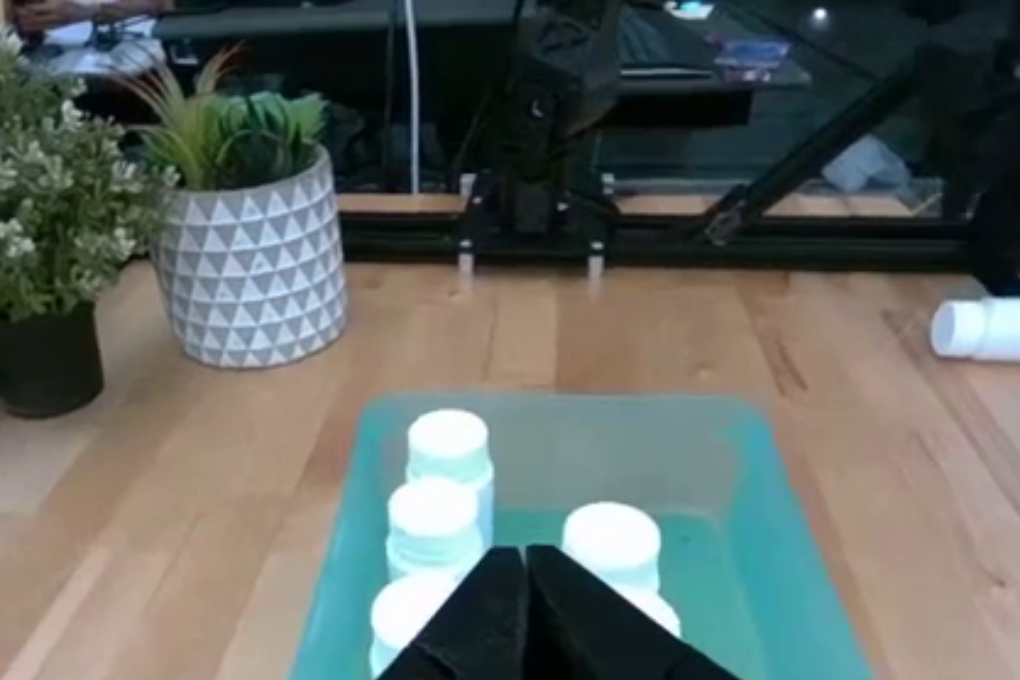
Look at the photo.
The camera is 28cm above the tabletop.
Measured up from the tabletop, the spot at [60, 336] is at 6cm.
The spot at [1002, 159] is 12cm above the tabletop.
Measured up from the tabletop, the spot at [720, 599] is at 0cm.
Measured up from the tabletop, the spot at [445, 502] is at 7cm.
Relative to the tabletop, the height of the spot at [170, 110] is 17cm.
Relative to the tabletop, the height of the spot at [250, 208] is 11cm.
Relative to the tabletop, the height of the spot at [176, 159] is 14cm.
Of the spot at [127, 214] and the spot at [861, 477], the spot at [127, 214] is higher.
